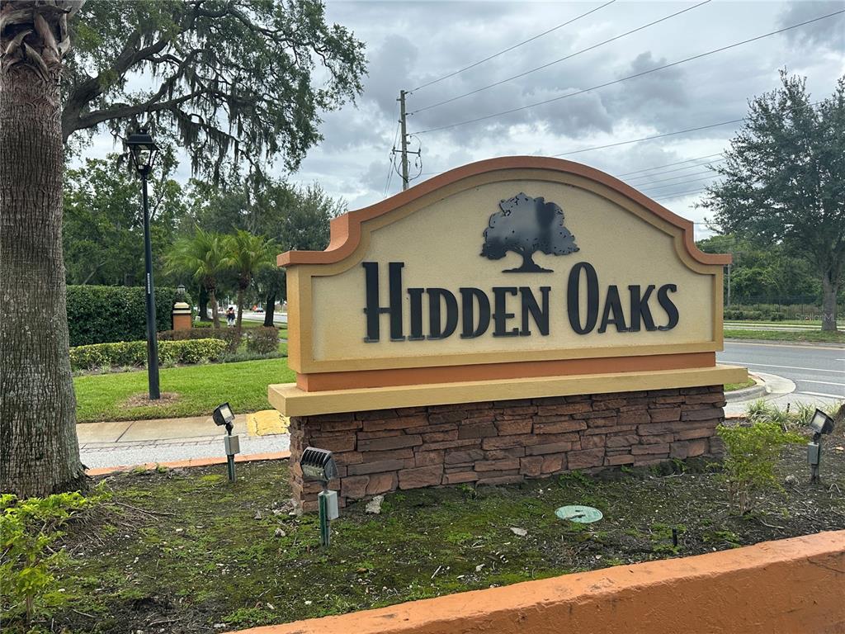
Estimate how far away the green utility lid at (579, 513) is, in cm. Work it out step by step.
Edge pixels: (555, 512), (603, 516)
True size ≈ 33.0 cm
Size in the image = √((603 - 555)² + (516 - 512)²) = 48 px
Focal length ≈ 610 px
Distance = focal length · true size / size in the image = 610 · 33.0 / 48 = 419.4 cm
